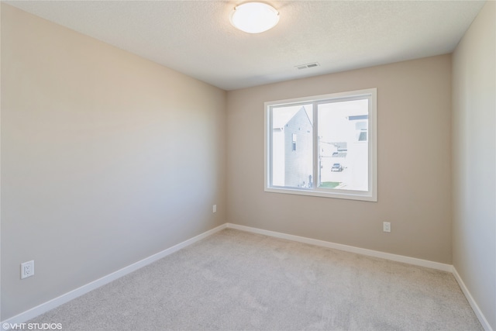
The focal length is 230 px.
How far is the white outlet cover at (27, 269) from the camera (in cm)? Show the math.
Edges: (27, 261), (27, 277)
Actual span ≈ 12.8 cm
Span in the image = 277 - 261 = 16 px
Distance from the camera = focal length × actual span / span in the image = 230 × 12.8 / 16 = 184.0 cm
